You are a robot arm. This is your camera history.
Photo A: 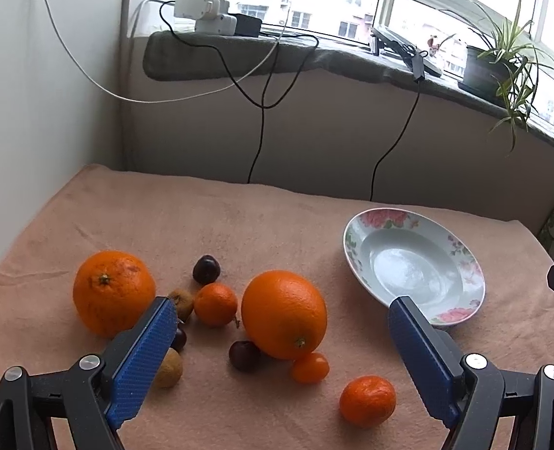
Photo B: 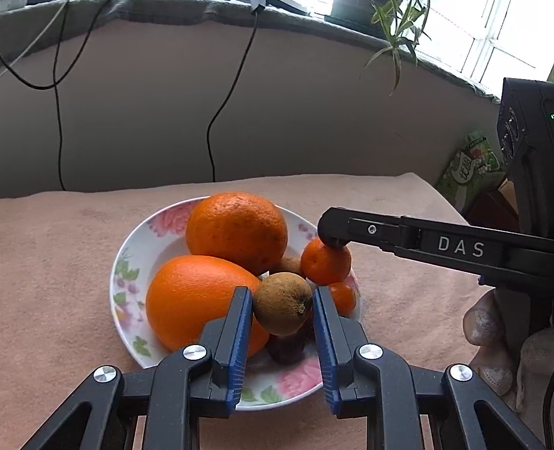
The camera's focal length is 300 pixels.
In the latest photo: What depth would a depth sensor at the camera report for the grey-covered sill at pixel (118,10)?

10.0 in

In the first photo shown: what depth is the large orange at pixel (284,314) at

7.7 in

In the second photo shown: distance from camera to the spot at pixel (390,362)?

2.9 in

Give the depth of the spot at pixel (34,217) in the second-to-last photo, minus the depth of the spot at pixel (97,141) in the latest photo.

-3.0 in

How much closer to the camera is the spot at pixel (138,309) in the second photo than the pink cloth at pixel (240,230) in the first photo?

6.6 in

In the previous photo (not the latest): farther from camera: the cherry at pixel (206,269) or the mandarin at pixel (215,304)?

the cherry

